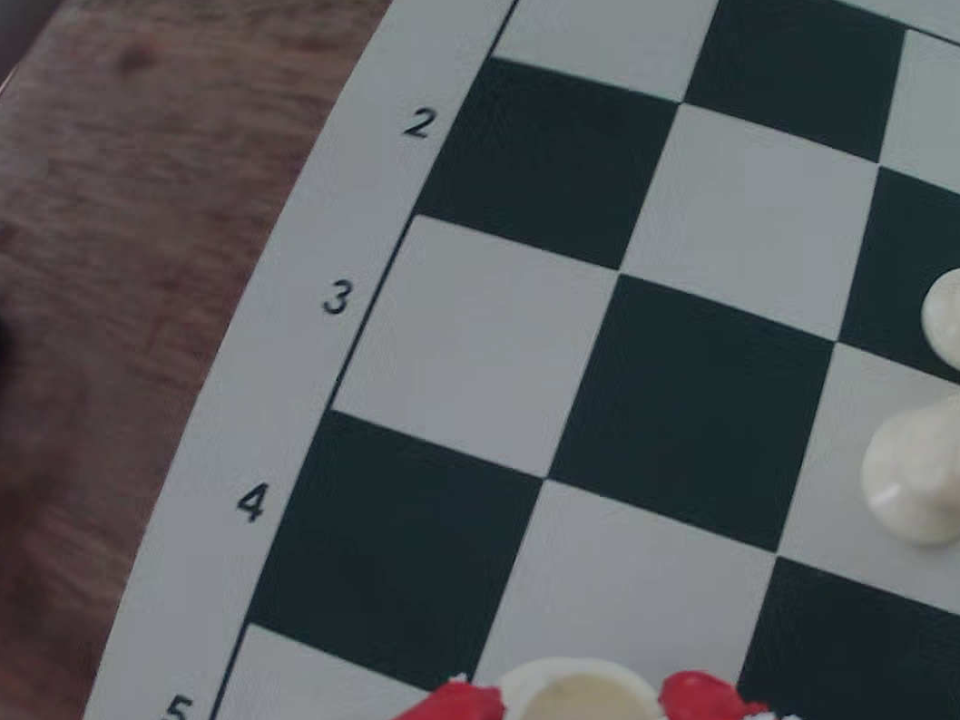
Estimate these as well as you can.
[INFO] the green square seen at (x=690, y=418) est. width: 3.7 cm
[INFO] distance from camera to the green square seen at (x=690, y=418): 17.7 cm
